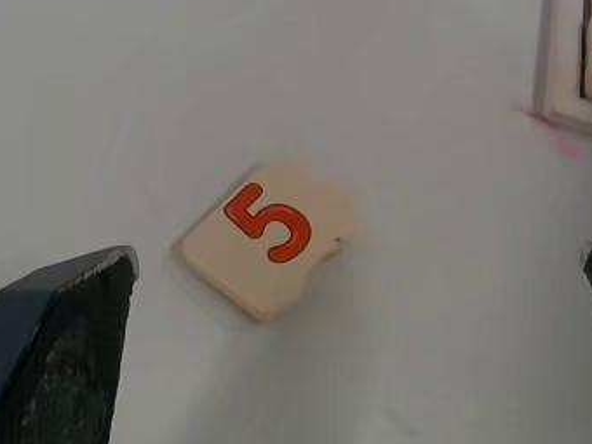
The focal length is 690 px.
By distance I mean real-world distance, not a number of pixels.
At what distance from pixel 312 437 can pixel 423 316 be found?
36 mm

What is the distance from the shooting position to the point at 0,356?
0.066 m

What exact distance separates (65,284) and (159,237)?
7.4cm

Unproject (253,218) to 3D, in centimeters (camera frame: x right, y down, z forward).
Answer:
(-1.0, -0.1, 15.6)

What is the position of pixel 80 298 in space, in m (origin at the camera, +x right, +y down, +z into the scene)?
(-0.025, 0.009, 0.081)

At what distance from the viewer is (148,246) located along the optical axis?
151mm

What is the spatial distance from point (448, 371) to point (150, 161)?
8.3cm

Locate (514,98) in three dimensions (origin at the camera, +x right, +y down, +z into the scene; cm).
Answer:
(6.1, -3.4, 18.8)

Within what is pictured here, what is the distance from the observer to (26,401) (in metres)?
0.065

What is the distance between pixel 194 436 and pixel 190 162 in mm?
64

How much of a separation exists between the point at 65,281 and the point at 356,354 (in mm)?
77

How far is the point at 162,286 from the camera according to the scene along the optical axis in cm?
14.7

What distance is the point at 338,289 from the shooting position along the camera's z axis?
151mm

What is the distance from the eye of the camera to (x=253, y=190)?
0.160 meters

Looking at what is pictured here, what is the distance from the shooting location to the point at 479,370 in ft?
0.473

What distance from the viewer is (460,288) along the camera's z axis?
0.154m

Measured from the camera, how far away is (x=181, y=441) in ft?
0.427
